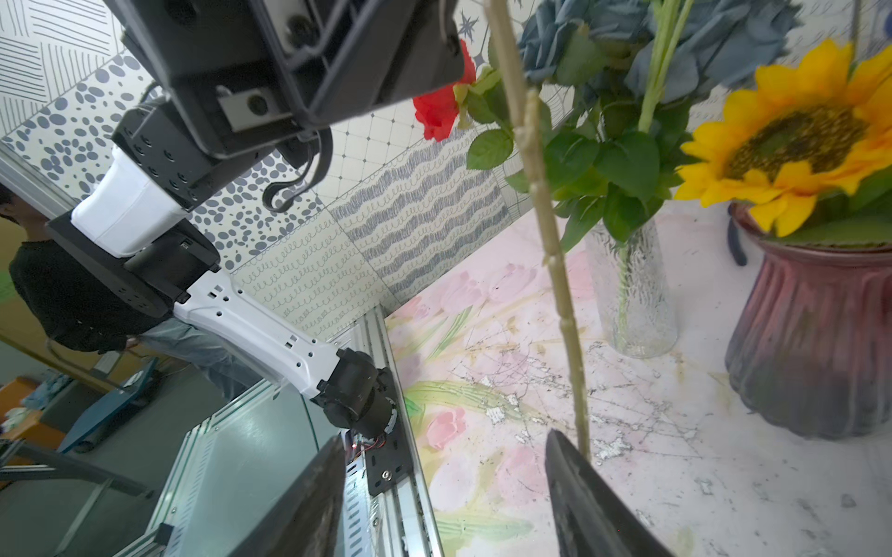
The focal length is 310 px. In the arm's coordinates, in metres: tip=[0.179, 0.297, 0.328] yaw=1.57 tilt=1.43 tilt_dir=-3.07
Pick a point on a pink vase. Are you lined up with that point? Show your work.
Pink vase: pixel (810, 346)
Going straight down, the gripper lands: below the image
Offset right in the image ≈ 0.207 m
Offset up in the image ≈ 0.110 m
Image right, in the arm's axes = (cos(yaw), sin(yaw)) = (cos(1.57), sin(1.57)) = (0.001, 1.000)
Image up, in the arm's axes = (-sin(yaw), cos(yaw)) = (-1.000, 0.001)
Move = offset right × image right + offset up × image up = 0.207 × (0.001, 1.000) + 0.110 × (-1.000, 0.001) = (-0.110, 0.207) m
New position = tip + move = (0.179, 0.297) + (-0.110, 0.207) = (0.069, 0.504) m
Distance to move = √((-0.110)² + 0.207²) = 0.234 m
Lined up (within 0.02 m)? 0.234 ≥ 0.02, so no
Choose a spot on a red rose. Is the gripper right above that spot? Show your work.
Red rose: pixel (441, 122)
Going straight down, the gripper lands: below the image
Offset right in the image ≈ 0.013 m
Offset up in the image ≈ 0.253 m
Image right, in the arm's axes = (cos(yaw), sin(yaw)) = (cos(1.57), sin(1.57)) = (0.001, 1.000)
Image up, in the arm's axes = (-sin(yaw), cos(yaw)) = (-1.000, 0.001)
Move = offset right × image right + offset up × image up = 0.013 × (0.001, 1.000) + 0.253 × (-1.000, 0.001) = (-0.253, 0.013) m
New position = tip + move = (0.179, 0.297) + (-0.253, 0.013) = (-0.074, 0.310) m
Distance to move = √((-0.253)² + 0.013²) = 0.253 m
Lined up (within 0.02 m)? 0.253 ≥ 0.02, so no
